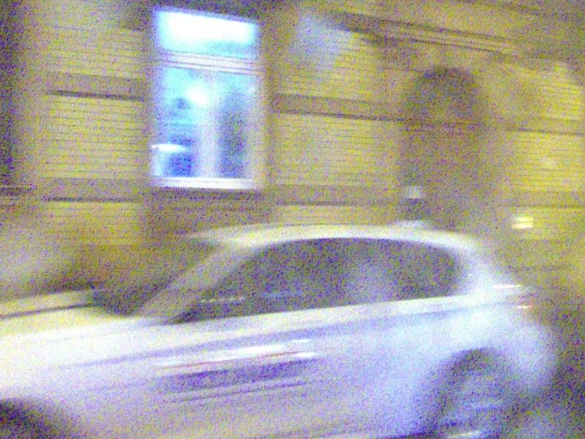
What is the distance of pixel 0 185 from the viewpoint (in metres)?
8.10

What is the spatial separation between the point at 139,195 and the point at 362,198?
2.71 m

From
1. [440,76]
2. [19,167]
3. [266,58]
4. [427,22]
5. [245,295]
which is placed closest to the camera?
[245,295]

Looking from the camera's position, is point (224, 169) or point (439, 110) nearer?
point (224, 169)

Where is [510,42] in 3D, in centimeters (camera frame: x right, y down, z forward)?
(312, -245, 1016)

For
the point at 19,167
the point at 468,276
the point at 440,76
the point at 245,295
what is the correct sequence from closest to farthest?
the point at 245,295, the point at 468,276, the point at 19,167, the point at 440,76

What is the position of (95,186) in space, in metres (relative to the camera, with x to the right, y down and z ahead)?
(-2.04, -0.35, 8.33)

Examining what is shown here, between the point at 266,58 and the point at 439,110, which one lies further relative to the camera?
the point at 439,110

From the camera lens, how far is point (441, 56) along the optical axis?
9.84 metres

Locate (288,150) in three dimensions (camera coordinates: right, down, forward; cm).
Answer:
(-3, -82, 913)

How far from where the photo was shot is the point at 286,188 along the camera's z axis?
9044 millimetres

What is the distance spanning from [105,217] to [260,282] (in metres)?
4.35

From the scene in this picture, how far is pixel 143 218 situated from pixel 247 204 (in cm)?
119

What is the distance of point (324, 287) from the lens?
4448mm

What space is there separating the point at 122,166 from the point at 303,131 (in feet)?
6.97

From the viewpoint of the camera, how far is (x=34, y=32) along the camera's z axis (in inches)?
321

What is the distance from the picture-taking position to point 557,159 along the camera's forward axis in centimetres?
1060

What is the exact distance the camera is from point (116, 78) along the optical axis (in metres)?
8.40

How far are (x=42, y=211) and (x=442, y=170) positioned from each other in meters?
5.12

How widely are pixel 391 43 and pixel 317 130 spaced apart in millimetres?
1529

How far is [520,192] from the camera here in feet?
33.8

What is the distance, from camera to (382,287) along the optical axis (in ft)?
15.1
